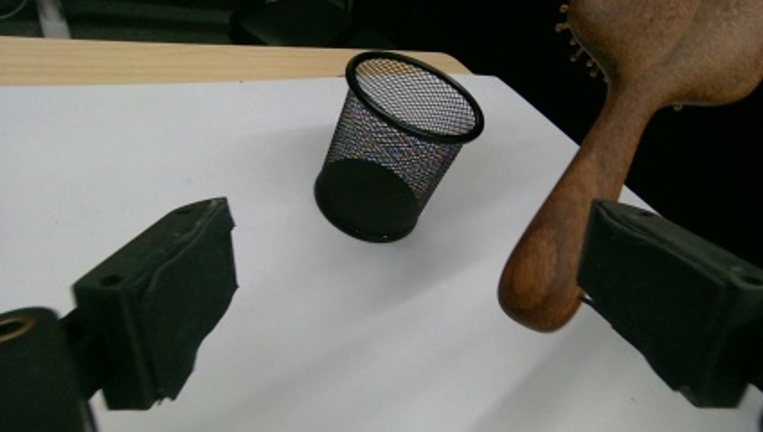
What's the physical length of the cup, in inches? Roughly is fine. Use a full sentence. The estimate for the length of the cup is 5 in.
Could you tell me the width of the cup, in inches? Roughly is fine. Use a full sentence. The estimated width of the cup is 3 in.
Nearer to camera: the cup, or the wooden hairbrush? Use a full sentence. Of the cup and the wooden hairbrush, the one in front from the camera's view is the wooden hairbrush.
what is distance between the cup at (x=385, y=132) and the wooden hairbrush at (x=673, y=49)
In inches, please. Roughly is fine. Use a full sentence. From the cup at (x=385, y=132) to the wooden hairbrush at (x=673, y=49) it is 5 in.
